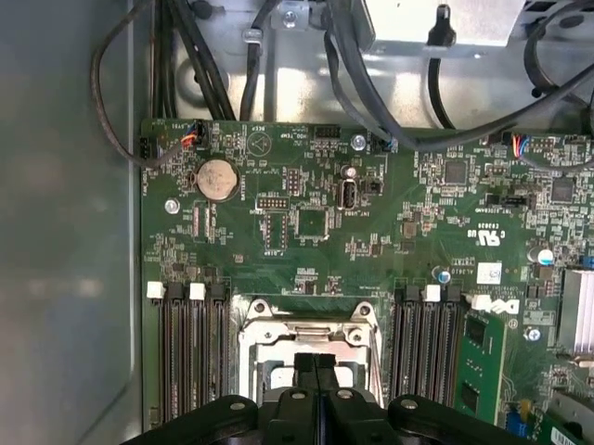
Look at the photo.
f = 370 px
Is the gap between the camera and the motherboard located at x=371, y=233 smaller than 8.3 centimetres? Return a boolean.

False

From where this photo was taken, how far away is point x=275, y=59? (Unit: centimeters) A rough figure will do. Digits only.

20

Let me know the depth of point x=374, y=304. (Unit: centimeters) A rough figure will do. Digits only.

20

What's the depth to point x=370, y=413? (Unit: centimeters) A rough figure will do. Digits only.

10

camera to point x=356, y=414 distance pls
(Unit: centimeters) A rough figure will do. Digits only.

10

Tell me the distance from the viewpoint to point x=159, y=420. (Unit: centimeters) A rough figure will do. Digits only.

20

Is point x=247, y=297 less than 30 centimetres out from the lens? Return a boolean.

True

